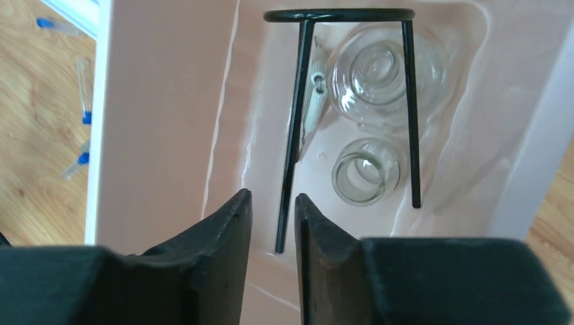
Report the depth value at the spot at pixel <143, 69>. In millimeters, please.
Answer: 179 millimeters.
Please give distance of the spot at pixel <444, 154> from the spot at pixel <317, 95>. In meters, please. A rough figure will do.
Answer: 0.11 meters.
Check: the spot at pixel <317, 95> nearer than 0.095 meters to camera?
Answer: No.
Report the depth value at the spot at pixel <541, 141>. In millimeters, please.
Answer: 90 millimeters.
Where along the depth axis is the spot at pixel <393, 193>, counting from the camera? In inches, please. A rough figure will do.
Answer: 10 inches.
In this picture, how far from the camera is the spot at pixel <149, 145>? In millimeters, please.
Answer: 201 millimeters.
